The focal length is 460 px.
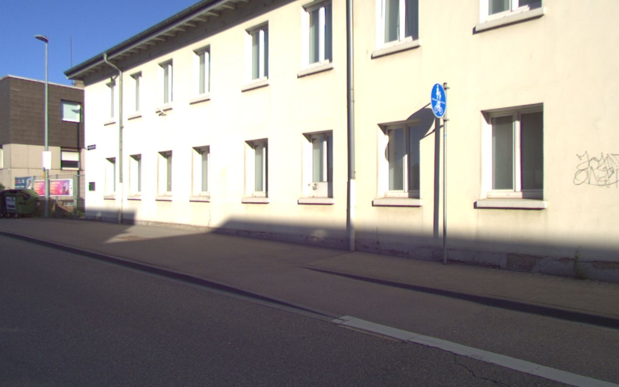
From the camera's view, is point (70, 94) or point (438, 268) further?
point (70, 94)

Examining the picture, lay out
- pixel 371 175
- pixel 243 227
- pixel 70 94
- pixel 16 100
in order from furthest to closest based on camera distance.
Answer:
pixel 70 94 > pixel 16 100 > pixel 243 227 > pixel 371 175

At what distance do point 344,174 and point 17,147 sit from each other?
23.1 meters

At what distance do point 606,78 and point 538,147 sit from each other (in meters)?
1.52

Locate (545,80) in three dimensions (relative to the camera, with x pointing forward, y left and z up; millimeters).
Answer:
(7292, -3741, 1739)

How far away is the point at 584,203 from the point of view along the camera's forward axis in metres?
6.97

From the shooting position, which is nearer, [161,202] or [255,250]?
[255,250]

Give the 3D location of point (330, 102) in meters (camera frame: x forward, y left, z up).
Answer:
(10.38, -0.46, 2.01)

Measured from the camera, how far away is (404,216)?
9089mm

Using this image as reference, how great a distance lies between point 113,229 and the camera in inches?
634

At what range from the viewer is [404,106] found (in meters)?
9.06

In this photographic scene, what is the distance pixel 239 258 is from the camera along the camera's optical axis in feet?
30.1

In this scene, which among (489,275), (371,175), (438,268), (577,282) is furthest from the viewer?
(371,175)

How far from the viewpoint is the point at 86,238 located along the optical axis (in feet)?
43.8

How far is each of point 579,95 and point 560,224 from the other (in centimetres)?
194

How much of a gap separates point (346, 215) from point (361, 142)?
5.20ft

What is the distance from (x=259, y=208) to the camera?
475 inches

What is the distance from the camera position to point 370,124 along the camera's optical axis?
9.60 meters

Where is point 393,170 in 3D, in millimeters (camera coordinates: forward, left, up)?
(9868, -1819, 481)

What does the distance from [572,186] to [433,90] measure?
9.56ft

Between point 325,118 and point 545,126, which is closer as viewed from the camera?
point 545,126

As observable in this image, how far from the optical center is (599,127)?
6.82 metres

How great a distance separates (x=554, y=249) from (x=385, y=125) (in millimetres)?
3945
